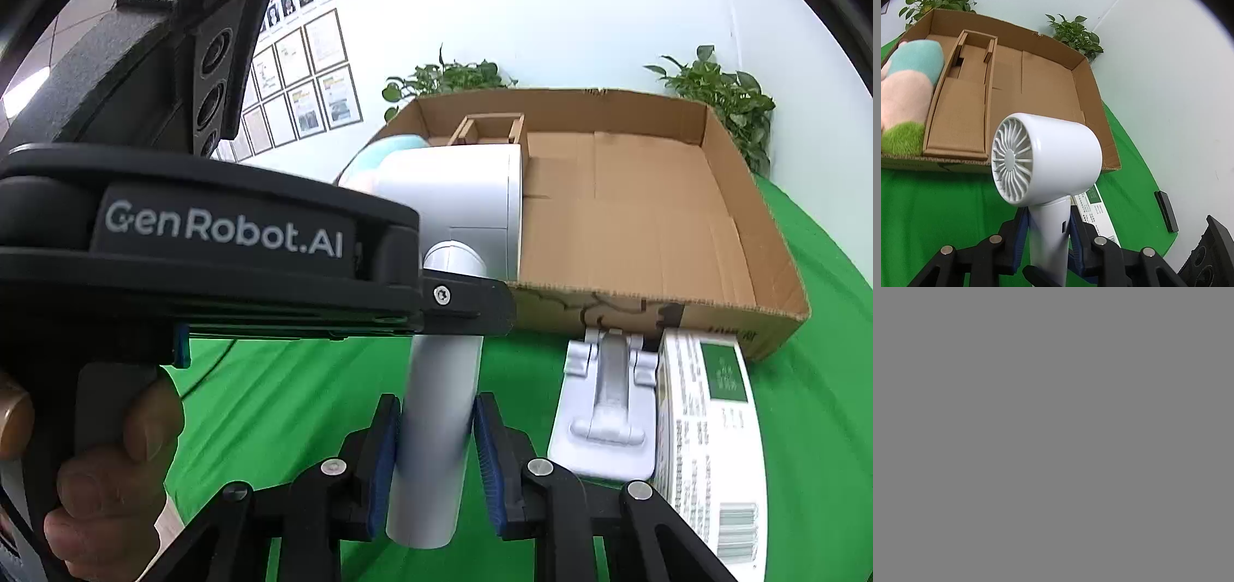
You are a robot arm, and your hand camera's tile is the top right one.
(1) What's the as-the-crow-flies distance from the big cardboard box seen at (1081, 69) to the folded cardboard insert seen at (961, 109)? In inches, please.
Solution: 15.2 in
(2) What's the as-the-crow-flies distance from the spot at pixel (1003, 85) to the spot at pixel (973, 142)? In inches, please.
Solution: 7.2 in
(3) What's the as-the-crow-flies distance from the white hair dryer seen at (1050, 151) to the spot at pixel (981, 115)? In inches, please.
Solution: 6.3 in
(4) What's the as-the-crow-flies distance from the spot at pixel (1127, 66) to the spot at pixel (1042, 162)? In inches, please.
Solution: 37.5 in
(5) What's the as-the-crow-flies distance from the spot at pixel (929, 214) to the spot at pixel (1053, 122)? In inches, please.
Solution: 7.5 in
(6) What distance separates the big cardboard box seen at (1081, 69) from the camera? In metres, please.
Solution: 0.466 m
